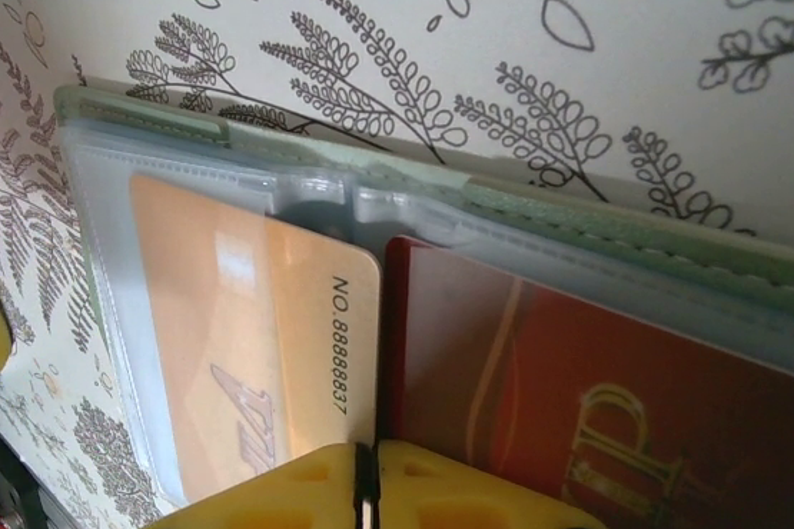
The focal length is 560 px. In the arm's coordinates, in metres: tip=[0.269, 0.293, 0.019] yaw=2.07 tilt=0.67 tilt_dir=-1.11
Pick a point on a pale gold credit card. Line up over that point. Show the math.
Pale gold credit card: at (266, 305)
Spot straight below the gripper: (394, 440)
Gap right in the picture ≈ -0.018 m
Gap up in the picture ≈ 0.025 m
Picture right, in the arm's axes = (cos(yaw), sin(yaw)) = (cos(2.07), sin(2.07)) = (-0.479, 0.878)
Picture up, in the arm's axes = (-sin(yaw), cos(yaw)) = (-0.878, -0.479)
Move = gap right · picture right + gap up · picture up = -0.018 · (-0.479, 0.878) + 0.025 · (-0.878, -0.479) = (-0.013, -0.028) m
Target = tip + move = (0.269, 0.293) + (-0.013, -0.028) = (0.256, 0.265) m
Distance to move = √((-0.013)² + (-0.028)²) = 0.031 m
Lined up already (within 0.02 m)? 0.031 ≥ 0.02, so no
